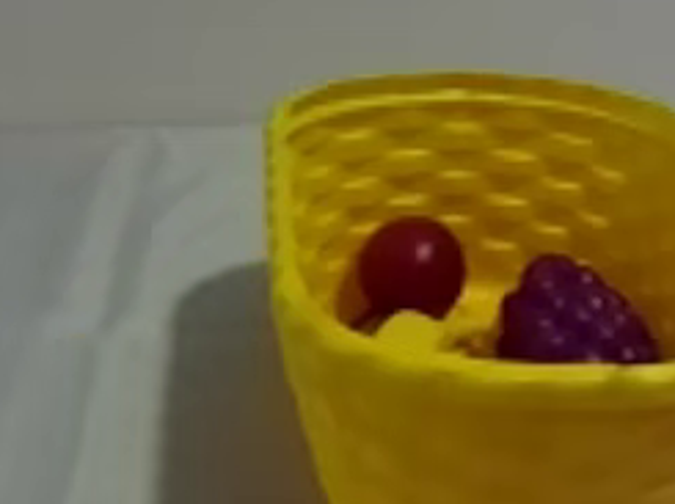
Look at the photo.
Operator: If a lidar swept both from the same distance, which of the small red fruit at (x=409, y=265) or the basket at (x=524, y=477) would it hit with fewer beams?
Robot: the small red fruit
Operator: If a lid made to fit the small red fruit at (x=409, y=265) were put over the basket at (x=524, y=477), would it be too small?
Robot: yes
